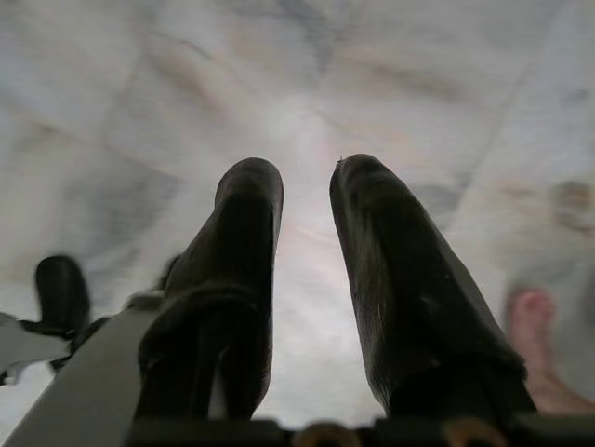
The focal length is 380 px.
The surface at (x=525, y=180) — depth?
about 80.2 centimeters
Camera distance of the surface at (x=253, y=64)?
about 63.1 centimeters
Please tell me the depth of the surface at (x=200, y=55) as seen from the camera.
about 62.4 centimeters
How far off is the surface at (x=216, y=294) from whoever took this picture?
about 10.3 centimeters
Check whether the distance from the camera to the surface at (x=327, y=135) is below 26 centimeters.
no
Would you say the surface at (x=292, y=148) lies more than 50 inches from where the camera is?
no
